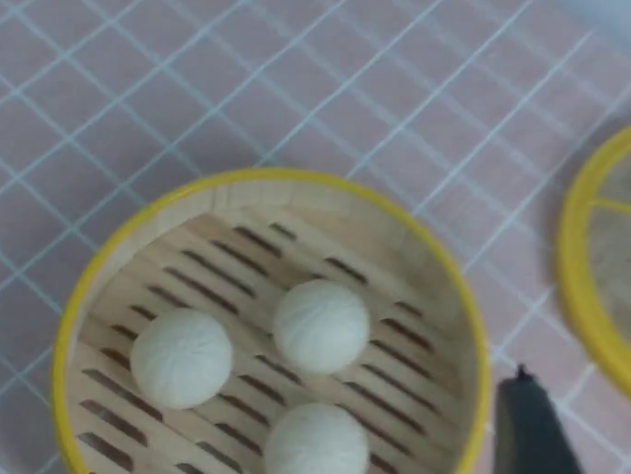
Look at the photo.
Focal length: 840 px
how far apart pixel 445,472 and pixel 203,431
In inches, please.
about 5.0 inches
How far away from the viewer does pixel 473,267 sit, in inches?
about 21.0 inches
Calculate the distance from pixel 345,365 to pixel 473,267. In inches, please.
about 4.9 inches
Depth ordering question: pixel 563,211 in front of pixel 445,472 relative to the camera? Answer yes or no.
no
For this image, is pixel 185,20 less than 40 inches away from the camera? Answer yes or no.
yes
